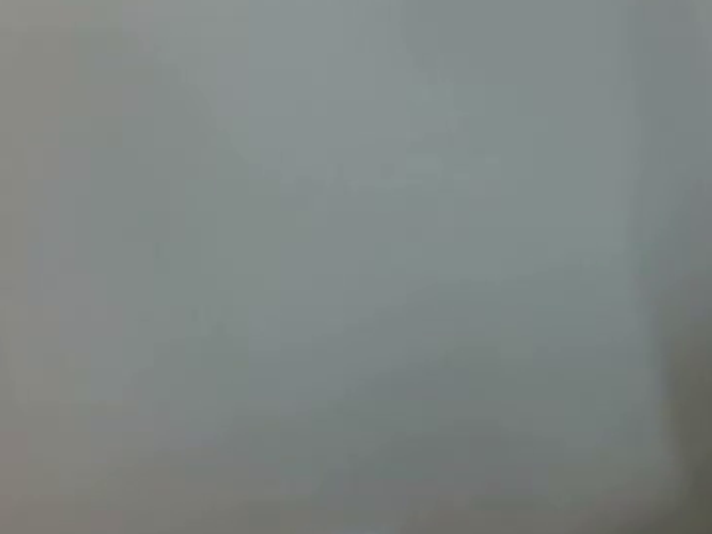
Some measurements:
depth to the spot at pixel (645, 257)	5.7 inches
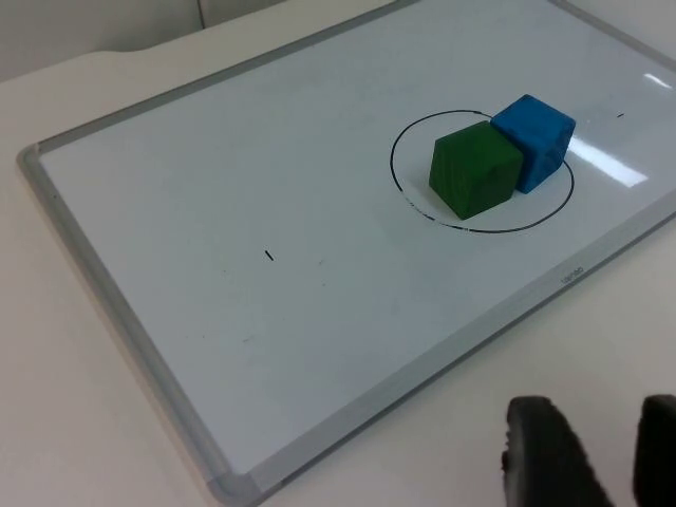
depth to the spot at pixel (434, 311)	18.3 inches
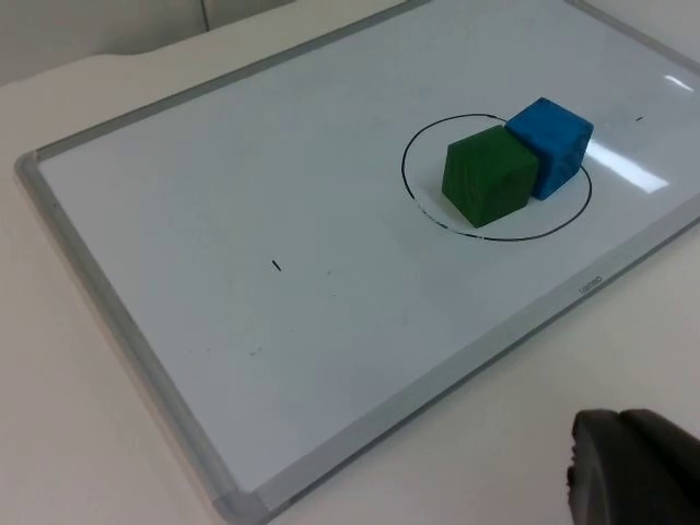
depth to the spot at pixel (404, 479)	15.5 inches
